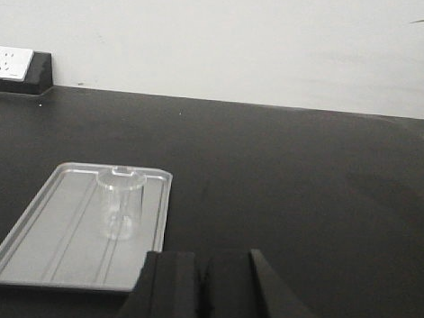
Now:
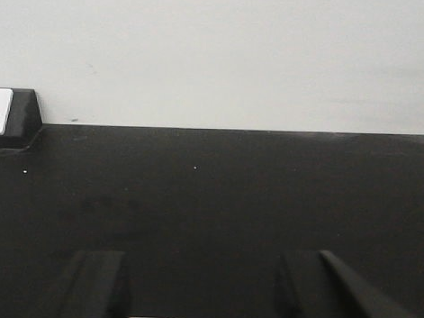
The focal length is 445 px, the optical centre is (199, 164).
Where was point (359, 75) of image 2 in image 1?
[313, 58]
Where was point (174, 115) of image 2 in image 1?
[164, 84]
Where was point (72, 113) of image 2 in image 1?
[80, 77]
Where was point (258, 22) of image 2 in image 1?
[236, 9]
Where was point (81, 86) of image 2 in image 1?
[90, 53]
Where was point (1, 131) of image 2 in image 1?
[22, 78]
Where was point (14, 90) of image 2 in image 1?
[35, 51]
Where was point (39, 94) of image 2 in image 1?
[54, 58]
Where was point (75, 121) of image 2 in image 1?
[81, 84]
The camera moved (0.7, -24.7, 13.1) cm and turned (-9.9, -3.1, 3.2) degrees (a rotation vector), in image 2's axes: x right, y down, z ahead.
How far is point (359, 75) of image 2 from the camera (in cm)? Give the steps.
Same point in image 1: (313, 58)
Lens distortion: small
With the camera's turn undone = (313, 58) rotated by (9.9, 3.1, -3.2) degrees = (338, -38)
Shift in y = -38 - 75 = -113 px
Pixels from centre = -38 - 164 = -202 px
Depth = (focal length · move down - pixels from centre · move ahead) / shift = (445 · (-24.7) - (-202) · 13.1) / (-113) = (-10991.5 - (-2646.2)) / (-113) = -8345.3 / (-113) = 73.9 cm
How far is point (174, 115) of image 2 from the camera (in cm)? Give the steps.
Same point in image 1: (164, 84)
Lens distortion: small
With the camera's turn undone = (164, 84) rotated by (9.9, 3.1, -3.2) degrees = (180, 3)
Shift in y = 3 - 115 = -112 px
Pixels from centre = 3 - 164 = -161 px
Depth = (focal length · move down - pixels from centre · move ahead) / shift = (445 · (-24.7) - (-161) · 13.1) / (-112) = (-10991.5 - (-2109.1)) / (-112) = -8882.4 / (-112) = 79.3 cm
